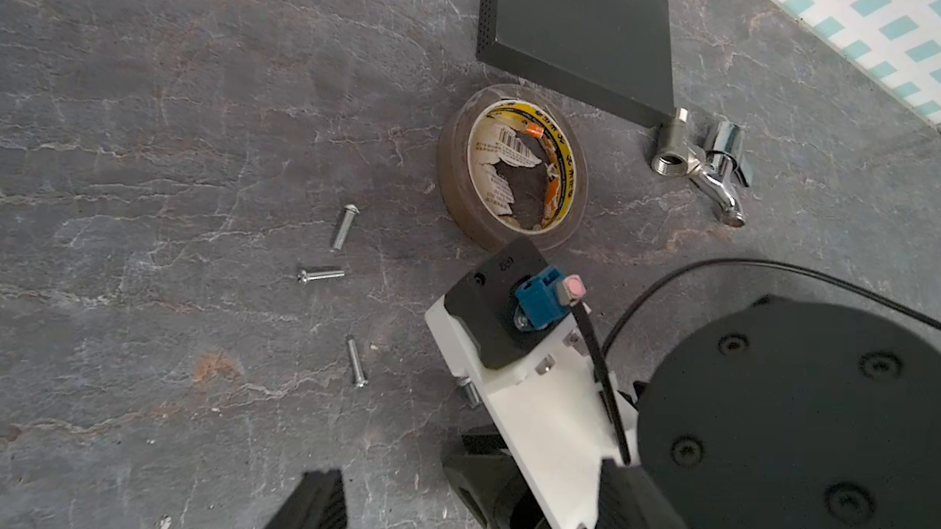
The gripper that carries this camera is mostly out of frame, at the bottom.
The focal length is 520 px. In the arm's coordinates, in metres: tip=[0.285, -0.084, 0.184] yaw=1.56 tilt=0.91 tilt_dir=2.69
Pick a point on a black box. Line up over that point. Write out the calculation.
Black box: at (574, 28)
Going straight down, the gripper lands at: (284, 440)
Error right in the picture ≈ 0.162 m
Error up in the picture ≈ 0.242 m
Picture right, in the arm's axes = (cos(yaw), sin(yaw)) = (cos(1.56), sin(1.56)) = (0.011, 1.000)
Picture up, in the arm's axes = (-sin(yaw), cos(yaw)) = (-1.000, 0.011)
Move = error right * picture right + error up * picture up = 0.162 * (0.011, 1.000) + 0.242 * (-1.000, 0.011) = (-0.240, 0.165) m
Goal = tip + move = (0.285, -0.084) + (-0.240, 0.165) = (0.045, 0.081) m
Distance to move = sqrt((-0.240)^2 + 0.165^2) = 0.291 m
Lined up already (within 0.02 m)? 0.291 >= 0.02, so no
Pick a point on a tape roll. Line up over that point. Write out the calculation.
Tape roll: at (512, 167)
Going straight down, the gripper lands at: (284, 440)
Error right in the picture ≈ 0.125 m
Error up in the picture ≈ 0.147 m
Picture right, in the arm's axes = (cos(yaw), sin(yaw)) = (cos(1.56), sin(1.56)) = (0.011, 1.000)
Picture up, in the arm's axes = (-sin(yaw), cos(yaw)) = (-1.000, 0.011)
Move = error right * picture right + error up * picture up = 0.125 * (0.011, 1.000) + 0.147 * (-1.000, 0.011) = (-0.146, 0.127) m
Goal = tip + move = (0.285, -0.084) + (-0.146, 0.127) = (0.139, 0.043) m
Distance to move = sqrt((-0.146)^2 + 0.127^2) = 0.194 m
Lined up already (within 0.02 m)? 0.194 >= 0.02, so no
